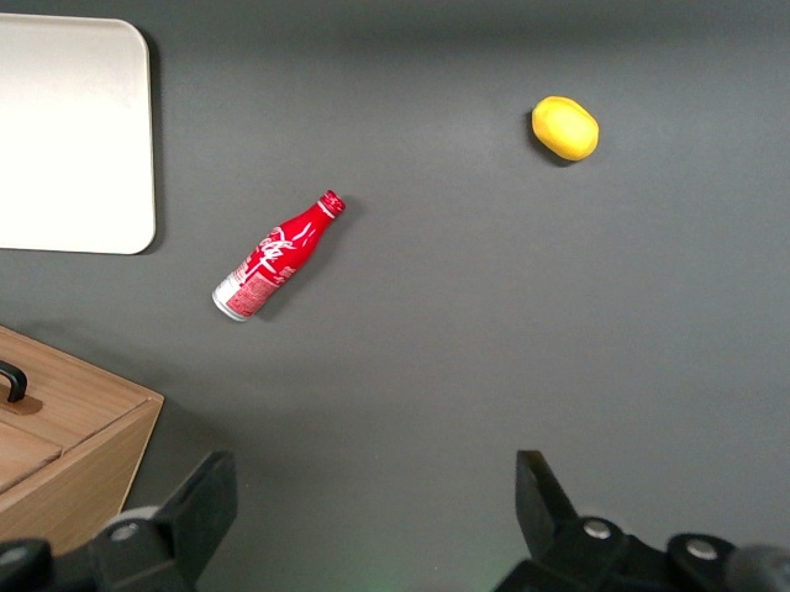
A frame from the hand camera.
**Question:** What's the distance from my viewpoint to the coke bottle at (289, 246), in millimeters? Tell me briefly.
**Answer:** The depth of the coke bottle at (289, 246) is 526 mm.

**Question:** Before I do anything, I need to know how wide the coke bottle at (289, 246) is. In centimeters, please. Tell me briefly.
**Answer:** For the coke bottle at (289, 246), the width is 5.1 cm.

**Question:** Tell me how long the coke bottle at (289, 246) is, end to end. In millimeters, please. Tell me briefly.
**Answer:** Judging from the image, the coke bottle at (289, 246) is about 189 mm long.

